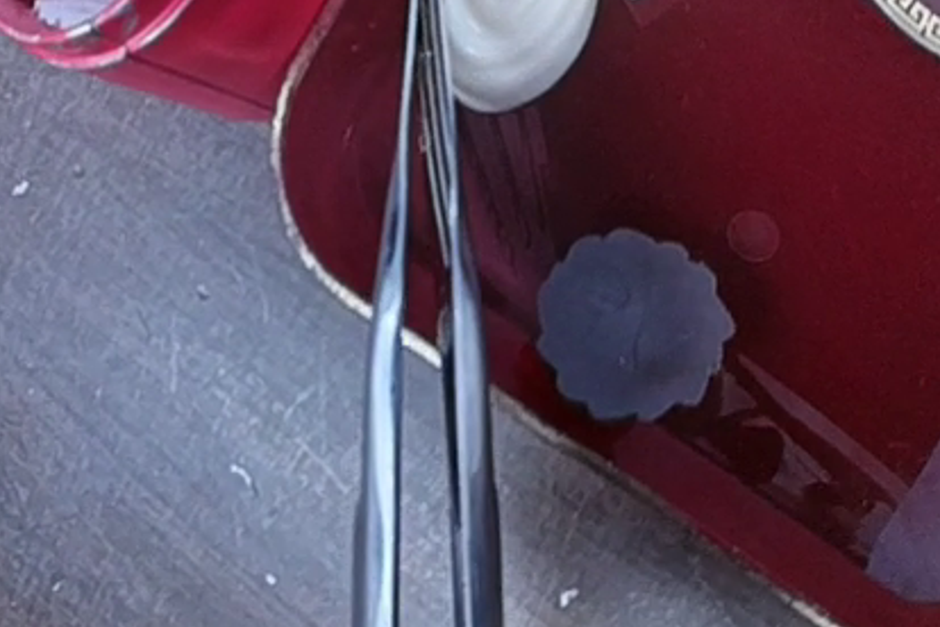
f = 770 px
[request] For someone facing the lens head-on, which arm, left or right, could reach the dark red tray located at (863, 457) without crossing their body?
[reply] Left.
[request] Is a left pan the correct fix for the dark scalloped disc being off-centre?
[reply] No.
